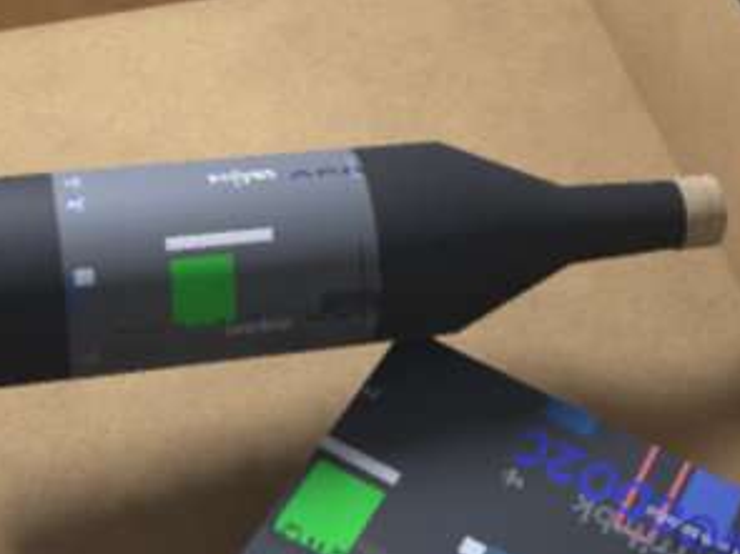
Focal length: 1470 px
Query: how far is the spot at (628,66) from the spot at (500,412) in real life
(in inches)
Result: 10 inches
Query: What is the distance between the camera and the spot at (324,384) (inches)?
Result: 25 inches
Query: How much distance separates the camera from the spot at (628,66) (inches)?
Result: 30 inches
